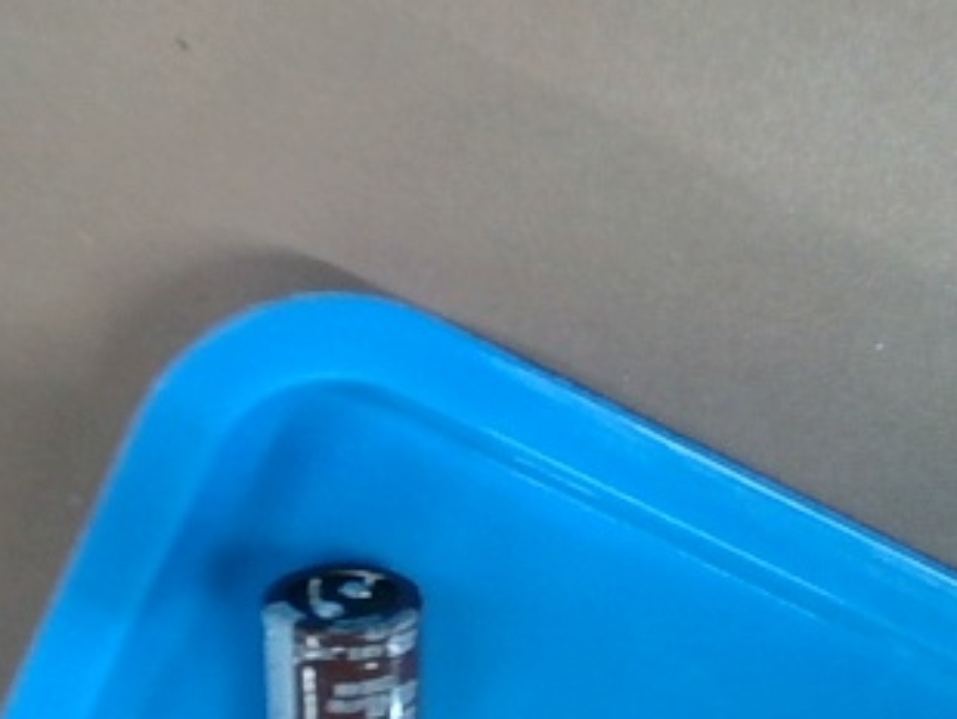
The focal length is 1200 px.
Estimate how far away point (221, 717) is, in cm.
25.2
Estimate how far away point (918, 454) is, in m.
0.23
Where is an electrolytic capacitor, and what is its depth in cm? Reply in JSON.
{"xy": [345, 705], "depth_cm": 21.7}
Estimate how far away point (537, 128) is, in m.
0.21
